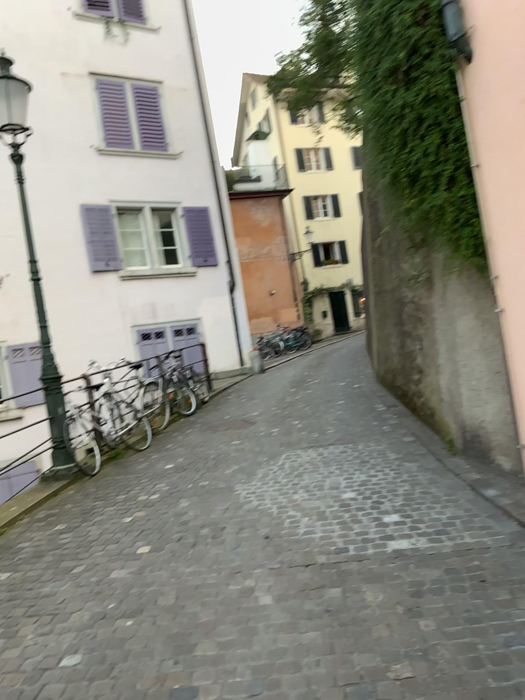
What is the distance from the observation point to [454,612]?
8.73 ft

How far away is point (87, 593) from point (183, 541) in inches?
29.4

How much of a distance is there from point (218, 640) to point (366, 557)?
3.31 ft

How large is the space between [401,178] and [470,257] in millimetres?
855

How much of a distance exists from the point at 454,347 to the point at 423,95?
1.93 m

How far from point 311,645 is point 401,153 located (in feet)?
11.3

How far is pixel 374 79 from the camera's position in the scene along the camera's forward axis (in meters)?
4.40

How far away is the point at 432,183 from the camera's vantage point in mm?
4402

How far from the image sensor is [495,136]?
376 centimetres

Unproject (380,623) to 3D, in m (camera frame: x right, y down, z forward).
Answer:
(0.53, 1.24, 2.65)

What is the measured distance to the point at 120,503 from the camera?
4898mm

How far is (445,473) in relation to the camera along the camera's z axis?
4523mm

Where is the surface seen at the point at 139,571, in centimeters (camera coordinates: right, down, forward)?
(-74, 134, 352)

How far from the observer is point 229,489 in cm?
485

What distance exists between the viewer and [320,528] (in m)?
3.82

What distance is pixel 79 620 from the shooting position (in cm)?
302

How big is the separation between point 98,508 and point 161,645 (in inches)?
91.0

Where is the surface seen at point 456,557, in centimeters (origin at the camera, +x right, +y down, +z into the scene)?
(104, 113, 317)
